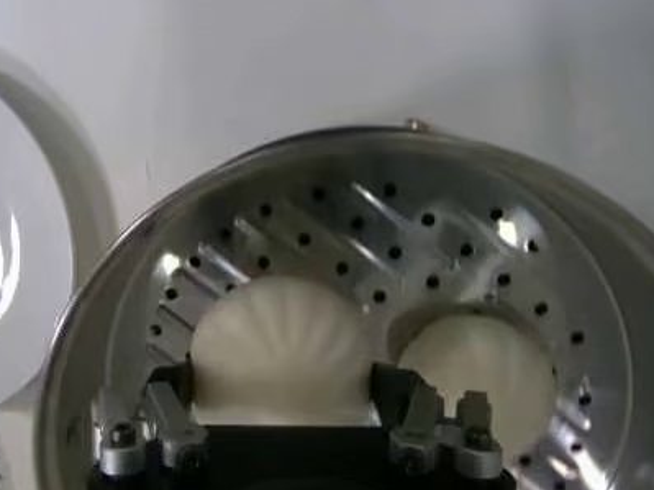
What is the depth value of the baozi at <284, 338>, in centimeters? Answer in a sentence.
Seen from the camera, the baozi at <284, 338> lies at a depth of 22 cm.
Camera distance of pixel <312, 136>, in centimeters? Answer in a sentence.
The estimated depth of pixel <312, 136> from the camera is 21 cm.
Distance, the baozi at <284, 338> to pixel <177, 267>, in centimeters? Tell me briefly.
Straight-line distance, the baozi at <284, 338> to pixel <177, 267>: 9 cm.
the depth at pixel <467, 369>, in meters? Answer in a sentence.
The depth of pixel <467, 369> is 0.26 m.
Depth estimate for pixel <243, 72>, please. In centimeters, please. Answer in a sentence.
In camera coordinates, pixel <243, 72> has a depth of 40 cm.
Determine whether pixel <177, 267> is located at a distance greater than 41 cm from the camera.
Nope.
